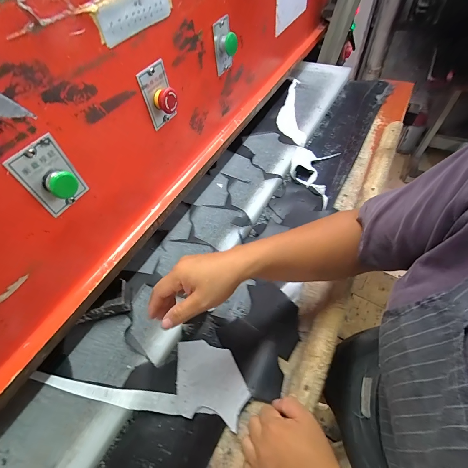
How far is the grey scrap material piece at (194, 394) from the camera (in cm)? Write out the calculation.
Opposite edges: (31, 375), (238, 418)
Physical span ~ 33.2 cm
Span in the image = sqrt((238 - 31)**2 + (418 - 375)**2) = 211 px
Focal length ~ 260 px
Distance = focal length * physical span / span in the image = 260 * 33.2 / 211 = 40.9 cm
